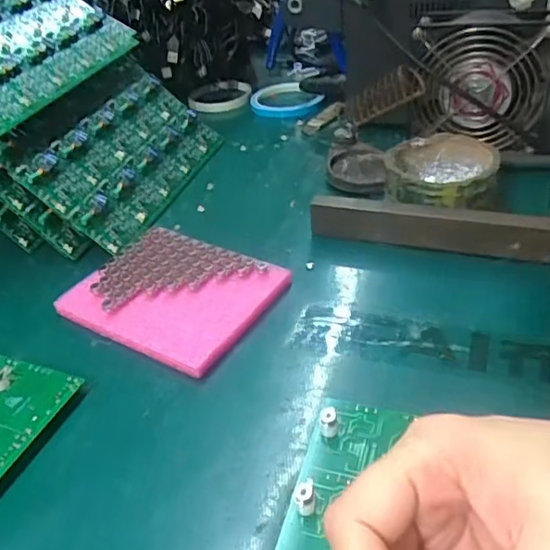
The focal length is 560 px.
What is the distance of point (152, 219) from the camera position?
1.629ft

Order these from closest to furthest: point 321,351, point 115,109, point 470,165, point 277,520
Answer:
point 277,520 < point 321,351 < point 470,165 < point 115,109

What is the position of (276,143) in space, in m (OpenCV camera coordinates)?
(0.001, -0.140, 0.592)

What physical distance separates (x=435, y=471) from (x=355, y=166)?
1.286ft

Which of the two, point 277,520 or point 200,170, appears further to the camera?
point 200,170

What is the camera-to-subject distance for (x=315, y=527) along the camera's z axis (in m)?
0.26

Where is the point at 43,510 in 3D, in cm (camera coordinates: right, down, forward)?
(-12.0, 12.2, 29.0)

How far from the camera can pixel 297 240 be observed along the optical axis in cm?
45.8

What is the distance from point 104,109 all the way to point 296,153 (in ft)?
0.63

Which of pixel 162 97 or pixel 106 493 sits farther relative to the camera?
pixel 162 97

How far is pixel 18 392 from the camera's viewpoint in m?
0.34

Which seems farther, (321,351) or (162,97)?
(162,97)

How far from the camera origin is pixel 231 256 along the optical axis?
0.42 meters

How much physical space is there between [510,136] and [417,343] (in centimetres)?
25.6

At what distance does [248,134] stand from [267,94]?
0.10 metres

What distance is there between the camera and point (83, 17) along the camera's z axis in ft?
1.78

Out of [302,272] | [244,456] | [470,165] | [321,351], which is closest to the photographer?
[244,456]

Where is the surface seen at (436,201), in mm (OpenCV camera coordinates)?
(124, -56, 428)

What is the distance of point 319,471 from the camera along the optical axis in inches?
11.17

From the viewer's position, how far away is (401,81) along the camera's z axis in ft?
1.63

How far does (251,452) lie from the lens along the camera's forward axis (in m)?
0.31

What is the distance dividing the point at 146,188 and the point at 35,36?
0.536 feet

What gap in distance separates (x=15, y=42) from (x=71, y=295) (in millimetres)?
239
